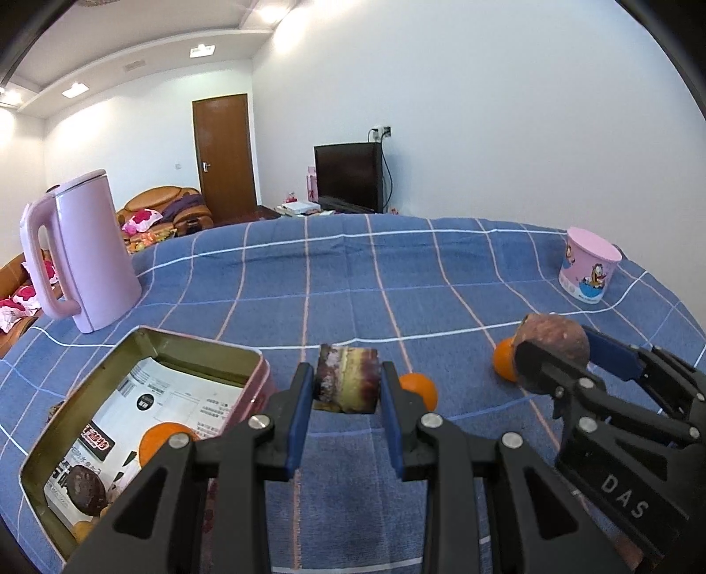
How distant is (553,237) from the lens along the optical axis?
0.351m

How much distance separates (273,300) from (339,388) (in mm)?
215

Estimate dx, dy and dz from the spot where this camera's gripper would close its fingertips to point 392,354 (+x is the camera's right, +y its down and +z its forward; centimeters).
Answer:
(4.1, 1.0, 9.7)

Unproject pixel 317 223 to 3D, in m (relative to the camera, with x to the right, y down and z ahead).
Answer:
(-0.040, -0.111, 0.370)

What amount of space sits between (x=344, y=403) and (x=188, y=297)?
30.4 centimetres

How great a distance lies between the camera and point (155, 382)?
0.194 meters

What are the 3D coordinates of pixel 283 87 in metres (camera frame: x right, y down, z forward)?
(-0.702, -2.412, 2.273)

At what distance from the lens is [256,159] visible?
3.667 meters

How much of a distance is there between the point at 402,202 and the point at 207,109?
3.545 meters

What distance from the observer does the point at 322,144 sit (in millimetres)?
2055

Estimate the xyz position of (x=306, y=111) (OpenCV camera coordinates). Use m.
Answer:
(-0.368, -1.795, 2.075)

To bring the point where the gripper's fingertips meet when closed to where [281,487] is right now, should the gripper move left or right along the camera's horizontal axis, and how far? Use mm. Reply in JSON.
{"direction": "left", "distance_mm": 38}

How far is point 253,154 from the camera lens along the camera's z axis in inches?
143.14

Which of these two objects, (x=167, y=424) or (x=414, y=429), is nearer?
(x=414, y=429)

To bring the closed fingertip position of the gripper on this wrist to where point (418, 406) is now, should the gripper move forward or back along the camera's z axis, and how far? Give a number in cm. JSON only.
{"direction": "back", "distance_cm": 4.5}

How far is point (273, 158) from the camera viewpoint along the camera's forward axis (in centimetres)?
308.0

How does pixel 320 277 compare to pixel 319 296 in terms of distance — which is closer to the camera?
pixel 319 296

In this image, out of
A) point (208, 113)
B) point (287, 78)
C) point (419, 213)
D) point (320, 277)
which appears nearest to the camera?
point (320, 277)

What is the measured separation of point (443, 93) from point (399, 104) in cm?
33.5

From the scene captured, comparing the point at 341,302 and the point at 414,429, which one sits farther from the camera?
the point at 341,302

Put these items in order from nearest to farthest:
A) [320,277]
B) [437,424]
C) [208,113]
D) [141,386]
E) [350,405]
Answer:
[437,424], [350,405], [141,386], [320,277], [208,113]

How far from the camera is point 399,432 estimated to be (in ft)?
0.241

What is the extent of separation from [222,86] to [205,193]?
177.4 centimetres

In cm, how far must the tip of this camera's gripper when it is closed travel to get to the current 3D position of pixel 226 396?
11.5

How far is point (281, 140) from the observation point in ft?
8.946

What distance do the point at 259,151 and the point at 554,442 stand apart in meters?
4.338

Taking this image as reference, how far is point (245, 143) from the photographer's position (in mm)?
3483
